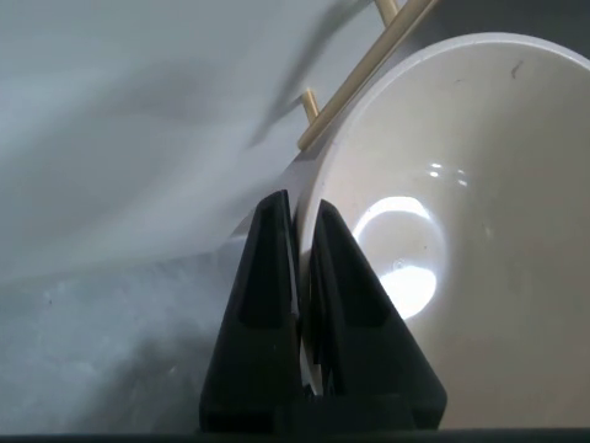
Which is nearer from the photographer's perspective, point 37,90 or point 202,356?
point 37,90

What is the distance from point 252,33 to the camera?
193mm

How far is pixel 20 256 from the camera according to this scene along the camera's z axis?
15.95 inches

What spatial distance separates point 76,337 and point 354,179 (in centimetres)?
66.6

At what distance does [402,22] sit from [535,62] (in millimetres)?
86

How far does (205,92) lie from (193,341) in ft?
1.964

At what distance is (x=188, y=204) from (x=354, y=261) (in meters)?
0.359

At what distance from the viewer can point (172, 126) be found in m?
0.252

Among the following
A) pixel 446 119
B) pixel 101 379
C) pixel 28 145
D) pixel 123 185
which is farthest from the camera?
pixel 101 379

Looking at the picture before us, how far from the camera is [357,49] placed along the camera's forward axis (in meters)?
0.237

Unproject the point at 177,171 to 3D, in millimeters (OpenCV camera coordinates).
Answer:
(-98, -41, 326)

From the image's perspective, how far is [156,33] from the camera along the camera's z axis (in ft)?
0.562

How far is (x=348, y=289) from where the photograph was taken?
0.276ft

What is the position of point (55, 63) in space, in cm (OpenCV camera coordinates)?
(-10.4, -6.9, 16.7)

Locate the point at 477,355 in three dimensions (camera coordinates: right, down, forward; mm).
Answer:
(75, 55, 169)

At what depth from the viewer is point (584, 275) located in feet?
0.531

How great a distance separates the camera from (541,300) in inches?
6.65

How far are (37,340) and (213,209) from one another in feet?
1.365

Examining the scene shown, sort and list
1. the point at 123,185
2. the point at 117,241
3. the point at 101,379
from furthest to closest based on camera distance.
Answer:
the point at 101,379
the point at 117,241
the point at 123,185

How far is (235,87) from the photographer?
234mm

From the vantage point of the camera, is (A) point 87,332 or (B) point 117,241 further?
(A) point 87,332

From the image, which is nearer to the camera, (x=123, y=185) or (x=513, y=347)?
(x=513, y=347)

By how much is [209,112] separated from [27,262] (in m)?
0.335
